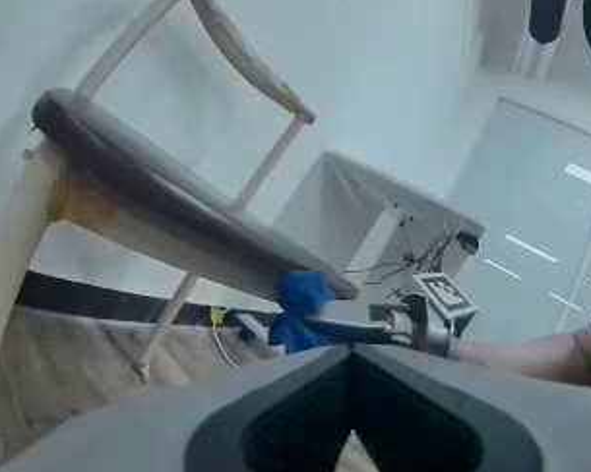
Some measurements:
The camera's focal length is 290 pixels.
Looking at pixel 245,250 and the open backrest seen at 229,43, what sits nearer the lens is pixel 245,250.
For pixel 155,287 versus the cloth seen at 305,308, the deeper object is pixel 155,287.
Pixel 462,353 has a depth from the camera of 25.7 centimetres.
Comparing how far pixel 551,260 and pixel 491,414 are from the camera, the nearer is pixel 491,414.
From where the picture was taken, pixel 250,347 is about 105.6 centimetres away.
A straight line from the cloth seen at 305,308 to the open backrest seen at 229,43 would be 50.1 centimetres long.
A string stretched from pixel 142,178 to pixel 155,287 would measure 68.1 centimetres.
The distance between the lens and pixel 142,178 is 16.2 centimetres.
